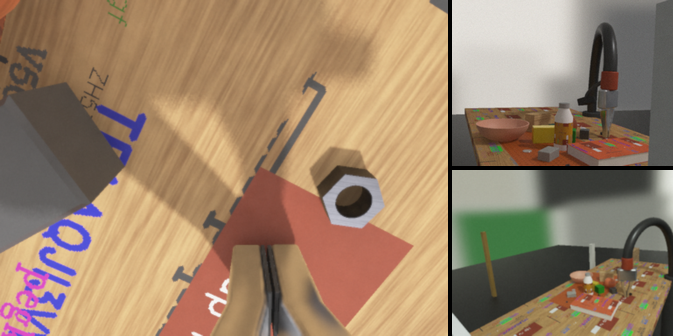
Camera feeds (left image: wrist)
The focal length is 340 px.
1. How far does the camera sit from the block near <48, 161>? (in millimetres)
Its depth is about 77 millimetres.
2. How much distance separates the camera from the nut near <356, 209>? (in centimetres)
10.6 centimetres.
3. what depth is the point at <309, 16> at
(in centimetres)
About 9.2 centimetres.
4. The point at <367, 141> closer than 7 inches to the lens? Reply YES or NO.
YES
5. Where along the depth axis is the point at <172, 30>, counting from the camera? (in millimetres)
94 millimetres or so.
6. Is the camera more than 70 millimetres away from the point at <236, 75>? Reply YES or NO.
YES
